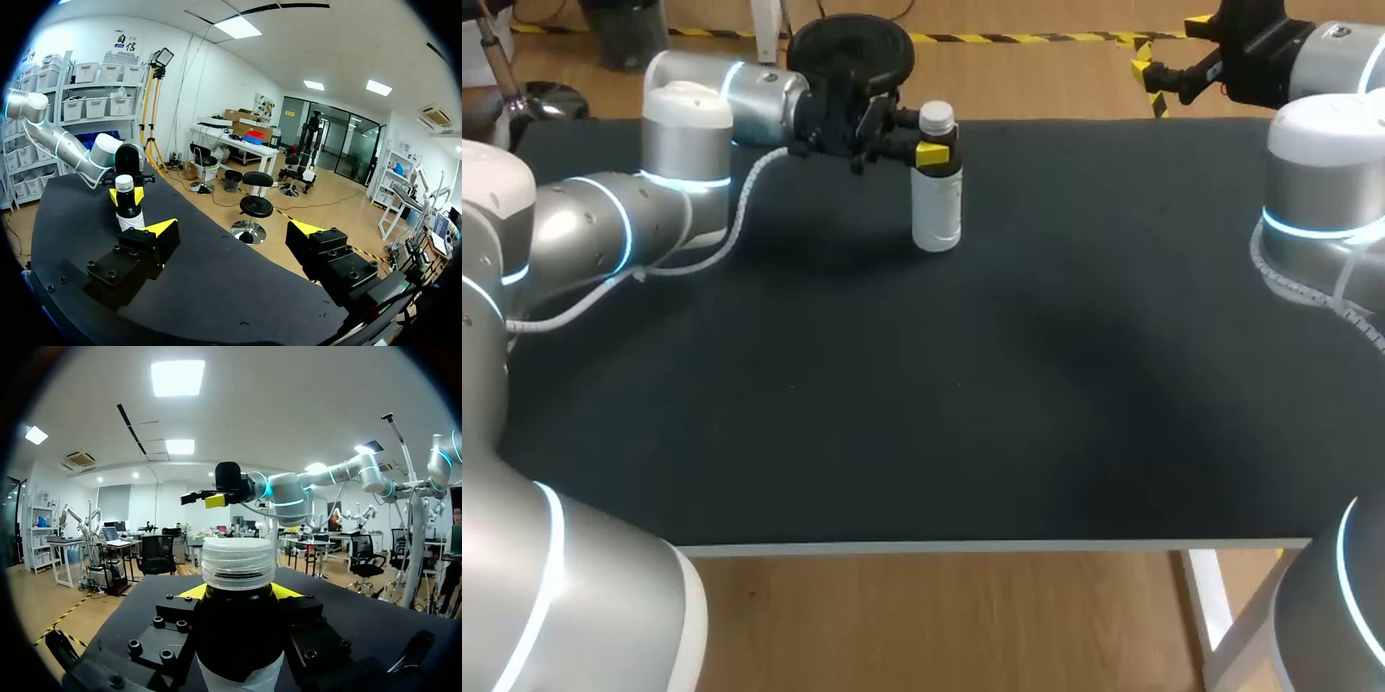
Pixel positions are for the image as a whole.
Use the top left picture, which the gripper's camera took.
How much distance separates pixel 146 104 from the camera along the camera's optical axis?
1497mm

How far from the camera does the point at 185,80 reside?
2.288m

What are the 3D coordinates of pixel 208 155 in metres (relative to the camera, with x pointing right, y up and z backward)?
(-0.316, 0.183, -1.802)

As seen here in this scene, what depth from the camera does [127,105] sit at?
1.345 m

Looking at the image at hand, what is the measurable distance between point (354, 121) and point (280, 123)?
10.201ft

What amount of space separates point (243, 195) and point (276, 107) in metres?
4.219

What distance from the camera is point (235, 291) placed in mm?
259

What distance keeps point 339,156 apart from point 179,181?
5036 millimetres

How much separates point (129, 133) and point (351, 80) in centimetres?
446.5

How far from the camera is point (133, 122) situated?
5.952ft

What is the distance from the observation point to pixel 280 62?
277.0cm

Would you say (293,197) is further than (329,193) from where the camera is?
No

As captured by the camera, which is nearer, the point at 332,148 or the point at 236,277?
the point at 236,277

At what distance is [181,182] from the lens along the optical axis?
2244mm

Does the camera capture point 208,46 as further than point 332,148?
No

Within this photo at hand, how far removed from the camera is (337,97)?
3646 mm

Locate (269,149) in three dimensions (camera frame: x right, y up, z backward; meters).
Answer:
(0.483, 0.301, -2.048)

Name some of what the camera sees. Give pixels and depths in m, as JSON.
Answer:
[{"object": "bottle", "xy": [129, 205], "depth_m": 0.247}]
